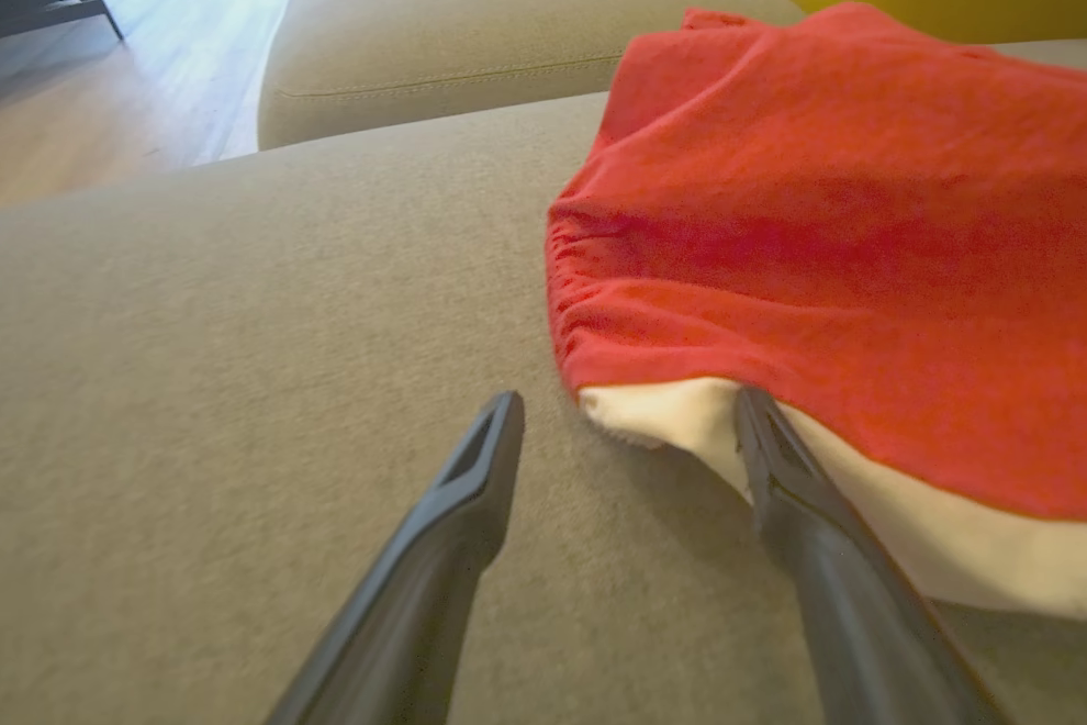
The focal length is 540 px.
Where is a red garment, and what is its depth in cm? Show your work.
Position in the image: (964, 241)
Endpoints: (913, 475), (1010, 59)
Apparent size = √((1010 − 913)² + (475 − 59)²) = 427 px
Real size ≈ 8.8 cm
Depth = focal length × real size ÷ apparent size = 540 × 8.8 ÷ 427 = 11.1 cm
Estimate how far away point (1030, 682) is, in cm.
10.4
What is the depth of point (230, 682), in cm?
10.3
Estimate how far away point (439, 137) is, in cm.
27.4
